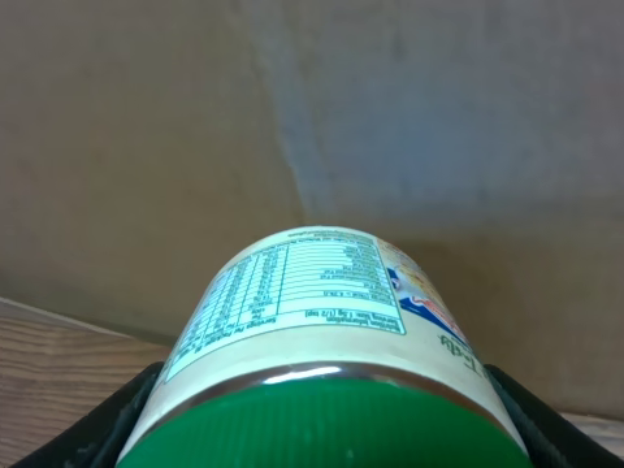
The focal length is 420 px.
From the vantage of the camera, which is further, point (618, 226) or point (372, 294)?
point (618, 226)

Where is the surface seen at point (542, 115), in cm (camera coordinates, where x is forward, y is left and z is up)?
(12.4, -7.0, 3.6)

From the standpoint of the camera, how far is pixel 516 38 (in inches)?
4.47

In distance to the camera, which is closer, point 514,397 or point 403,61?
point 514,397

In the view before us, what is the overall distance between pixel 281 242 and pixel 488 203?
0.284 ft

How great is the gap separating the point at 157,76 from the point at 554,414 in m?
0.17

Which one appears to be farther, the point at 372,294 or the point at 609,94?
the point at 609,94

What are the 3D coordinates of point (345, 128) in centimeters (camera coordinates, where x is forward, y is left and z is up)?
(15.2, -1.2, 3.8)

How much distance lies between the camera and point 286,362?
0.07 metres

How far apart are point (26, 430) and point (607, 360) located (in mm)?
345

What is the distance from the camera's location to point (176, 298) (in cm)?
28.4

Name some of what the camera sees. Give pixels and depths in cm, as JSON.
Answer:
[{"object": "can", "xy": [312, 306], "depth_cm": 7.8}, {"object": "brown cardboard wall", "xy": [467, 117], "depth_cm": 13.3}]

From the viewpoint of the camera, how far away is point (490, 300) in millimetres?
183

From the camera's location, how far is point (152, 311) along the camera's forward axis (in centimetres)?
30.9

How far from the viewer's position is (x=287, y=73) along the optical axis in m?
0.15

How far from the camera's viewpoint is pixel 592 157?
12.7 centimetres

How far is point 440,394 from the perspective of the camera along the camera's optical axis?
0.206 ft

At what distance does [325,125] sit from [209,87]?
0.05 meters
